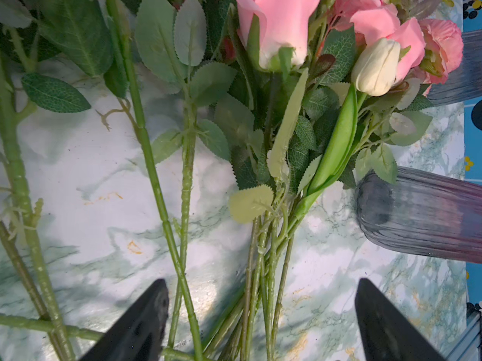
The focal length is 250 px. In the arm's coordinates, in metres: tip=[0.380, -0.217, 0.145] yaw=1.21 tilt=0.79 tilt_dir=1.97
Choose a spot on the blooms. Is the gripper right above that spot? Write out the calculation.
Blooms: at (279, 10)
Going straight down, the gripper lands at: (166, 227)
Error right in the image ≈ 0.043 m
Error up in the image ≈ 0.130 m
Image right, in the arm's axes = (cos(yaw), sin(yaw)) = (cos(1.21), sin(1.21)) = (0.353, 0.936)
Image up, in the arm's axes = (-sin(yaw), cos(yaw)) = (-0.936, 0.353)
Move = error right × image right + error up × image up = 0.043 × (0.353, 0.936) + 0.130 × (-0.936, 0.353) = (-0.107, 0.086) m
Goal = tip + move = (0.380, -0.217) + (-0.107, 0.086) = (0.273, -0.131) m
Length of the move = √((-0.107)² + 0.086²) = 0.137 m
Lined up (within 0.02 m)? 0.137 ≥ 0.02, so no
